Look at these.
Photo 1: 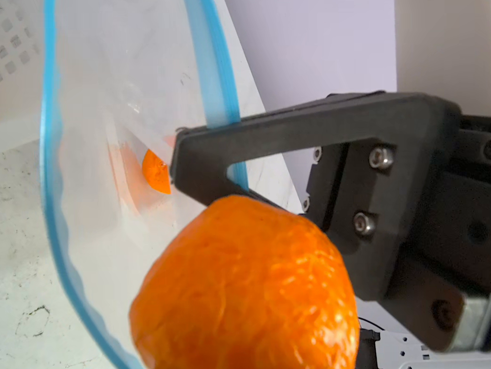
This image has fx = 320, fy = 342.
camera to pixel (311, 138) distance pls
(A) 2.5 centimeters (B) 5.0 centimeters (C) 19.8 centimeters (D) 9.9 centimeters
D
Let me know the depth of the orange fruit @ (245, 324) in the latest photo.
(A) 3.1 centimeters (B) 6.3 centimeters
B
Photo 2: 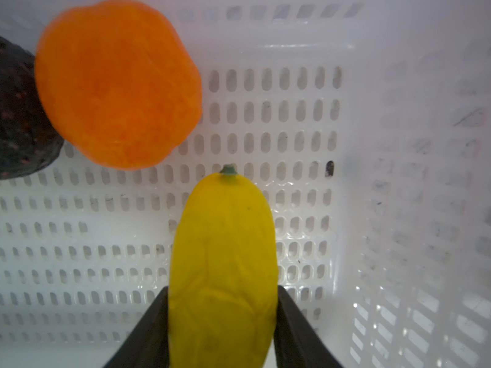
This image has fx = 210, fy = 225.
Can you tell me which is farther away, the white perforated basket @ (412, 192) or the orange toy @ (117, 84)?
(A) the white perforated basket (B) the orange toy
A
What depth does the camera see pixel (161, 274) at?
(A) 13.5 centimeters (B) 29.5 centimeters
A
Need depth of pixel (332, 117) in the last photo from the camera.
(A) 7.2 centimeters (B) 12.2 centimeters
B
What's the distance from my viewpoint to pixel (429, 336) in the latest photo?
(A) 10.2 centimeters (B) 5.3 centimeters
A
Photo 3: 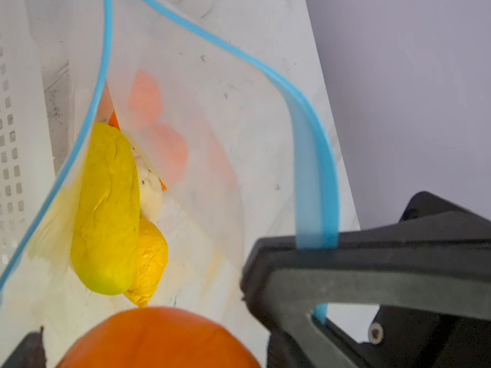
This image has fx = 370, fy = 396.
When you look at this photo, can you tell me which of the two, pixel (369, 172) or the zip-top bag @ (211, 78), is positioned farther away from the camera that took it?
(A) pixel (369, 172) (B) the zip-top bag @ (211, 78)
A
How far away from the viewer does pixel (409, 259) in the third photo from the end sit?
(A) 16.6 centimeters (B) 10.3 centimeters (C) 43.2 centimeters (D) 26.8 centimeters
B
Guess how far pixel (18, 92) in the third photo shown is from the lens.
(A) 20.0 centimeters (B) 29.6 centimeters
A
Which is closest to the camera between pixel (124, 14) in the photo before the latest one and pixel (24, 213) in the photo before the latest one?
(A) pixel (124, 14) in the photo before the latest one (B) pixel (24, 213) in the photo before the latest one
A
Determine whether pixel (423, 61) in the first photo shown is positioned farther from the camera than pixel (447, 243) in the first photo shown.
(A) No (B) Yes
B
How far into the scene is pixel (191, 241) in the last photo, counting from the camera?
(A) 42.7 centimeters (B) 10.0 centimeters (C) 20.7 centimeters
A
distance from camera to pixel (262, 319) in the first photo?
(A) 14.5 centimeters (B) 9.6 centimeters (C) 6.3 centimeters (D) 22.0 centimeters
C
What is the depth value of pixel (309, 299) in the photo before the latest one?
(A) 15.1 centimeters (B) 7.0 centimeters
A
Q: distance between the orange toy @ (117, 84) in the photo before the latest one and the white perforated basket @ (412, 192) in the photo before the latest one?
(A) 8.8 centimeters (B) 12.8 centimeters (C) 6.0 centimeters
B
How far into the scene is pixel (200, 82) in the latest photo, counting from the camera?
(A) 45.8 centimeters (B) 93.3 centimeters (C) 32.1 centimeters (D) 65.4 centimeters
A
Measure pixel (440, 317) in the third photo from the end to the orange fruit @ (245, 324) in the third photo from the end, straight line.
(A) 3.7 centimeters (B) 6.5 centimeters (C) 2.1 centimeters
B
